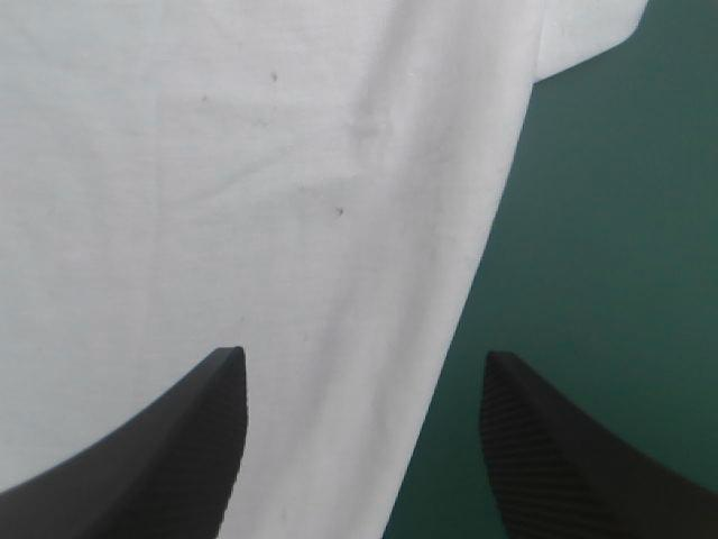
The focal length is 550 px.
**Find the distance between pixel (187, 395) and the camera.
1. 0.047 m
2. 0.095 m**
2

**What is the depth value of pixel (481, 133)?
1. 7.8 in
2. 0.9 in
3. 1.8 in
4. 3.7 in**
1

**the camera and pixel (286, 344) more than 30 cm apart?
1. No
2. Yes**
1

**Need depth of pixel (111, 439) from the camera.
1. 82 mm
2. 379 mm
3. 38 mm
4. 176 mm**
1

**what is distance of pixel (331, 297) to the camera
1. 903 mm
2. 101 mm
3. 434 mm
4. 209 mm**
4

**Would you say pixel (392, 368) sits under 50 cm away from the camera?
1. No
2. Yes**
2

